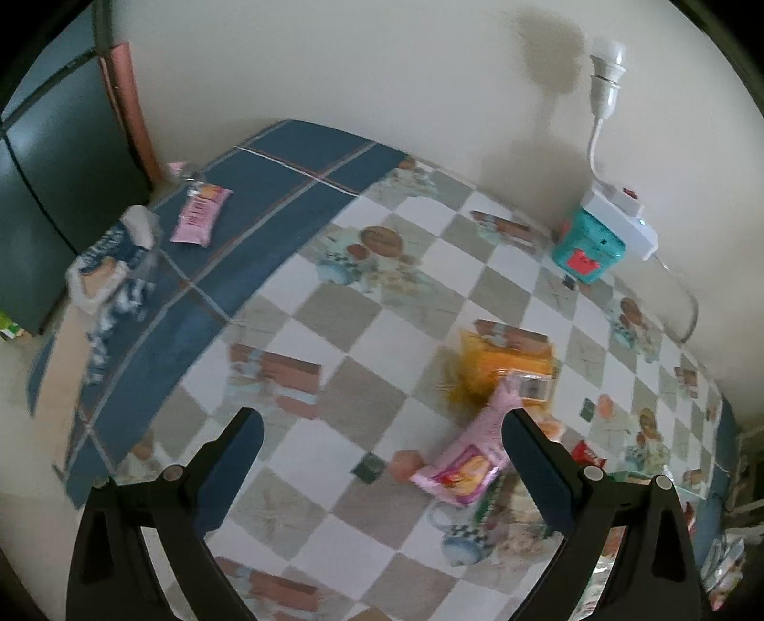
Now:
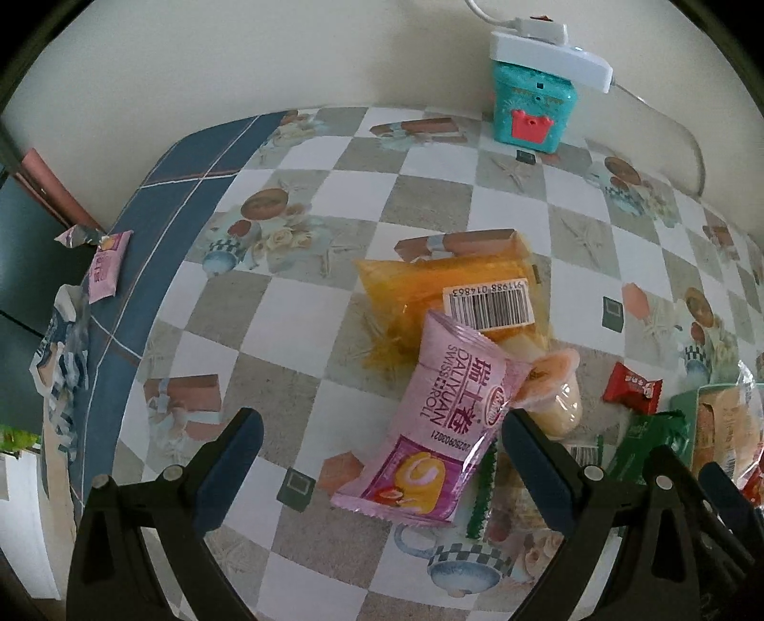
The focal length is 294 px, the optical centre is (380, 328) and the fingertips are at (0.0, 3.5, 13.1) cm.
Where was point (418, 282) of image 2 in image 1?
[499, 359]
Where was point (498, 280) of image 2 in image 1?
[538, 372]
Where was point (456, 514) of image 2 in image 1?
[474, 503]
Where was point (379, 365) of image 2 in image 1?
[449, 398]
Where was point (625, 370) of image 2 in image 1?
[585, 446]
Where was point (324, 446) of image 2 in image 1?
[398, 442]
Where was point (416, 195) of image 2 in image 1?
[494, 287]
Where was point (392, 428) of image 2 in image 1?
[463, 438]
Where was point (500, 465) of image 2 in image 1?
[506, 477]
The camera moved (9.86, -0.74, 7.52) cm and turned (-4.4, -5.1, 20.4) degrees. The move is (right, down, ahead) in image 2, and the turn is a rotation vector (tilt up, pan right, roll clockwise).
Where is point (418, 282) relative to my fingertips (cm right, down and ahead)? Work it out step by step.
In image 1: (499, 359)
Lens distortion: too large to triangulate
Depth by eye ≈ 14.4 cm
Right of the camera = (x − centre x) × depth / focal length = (418 − 380) × 14.4 / 294 = 1.9 cm
Down from the camera = (y − centre y) × depth / focal length = (282 − 328) × 14.4 / 294 = -2.3 cm
Offset = (right, down, depth) − fingertips = (1.9, -2.3, 14.4) − (0.0, 3.5, 13.1) = (1.9, -5.8, 1.3) cm
Between the fingers? no
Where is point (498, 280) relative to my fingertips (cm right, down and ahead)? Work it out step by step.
In image 1: (538, 372)
Lens distortion: too large to triangulate
Depth by eye ≈ 14.1 cm
Right of the camera ≈ 6.0 cm
Down from the camera ≈ -2.5 cm
Offset = (right, down, depth) − fingertips = (6.0, -2.5, 14.1) − (0.0, 3.5, 13.1) = (6.0, -6.0, 1.0) cm
Between the fingers? no
